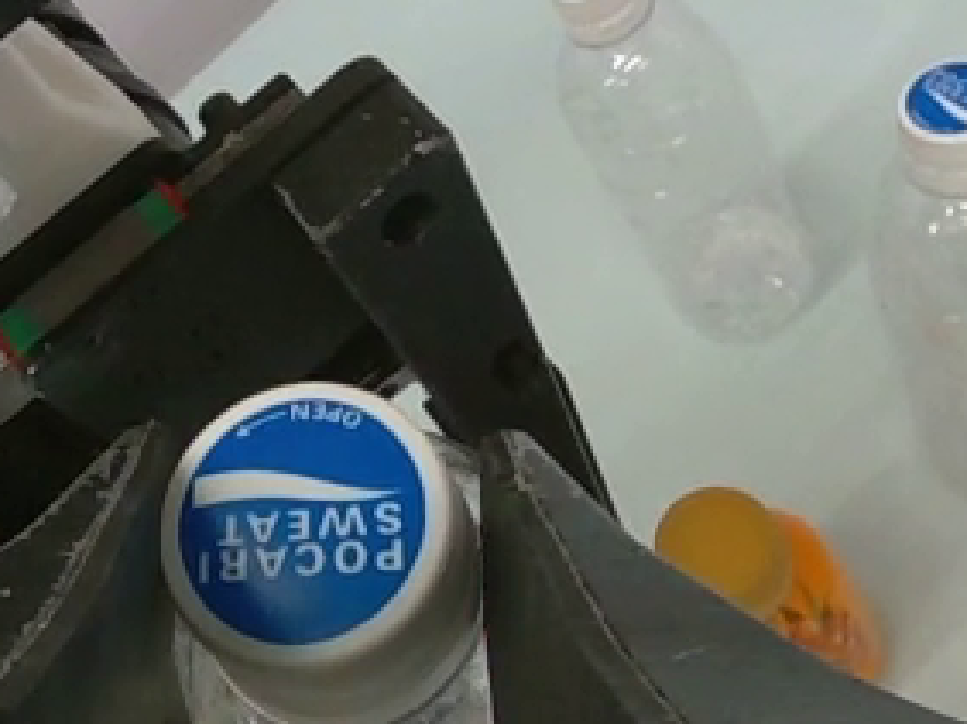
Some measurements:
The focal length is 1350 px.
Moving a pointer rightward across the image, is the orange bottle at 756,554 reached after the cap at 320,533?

Yes

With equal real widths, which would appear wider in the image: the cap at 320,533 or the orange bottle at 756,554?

The cap

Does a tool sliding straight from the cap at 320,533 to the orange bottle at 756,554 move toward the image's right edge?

Yes

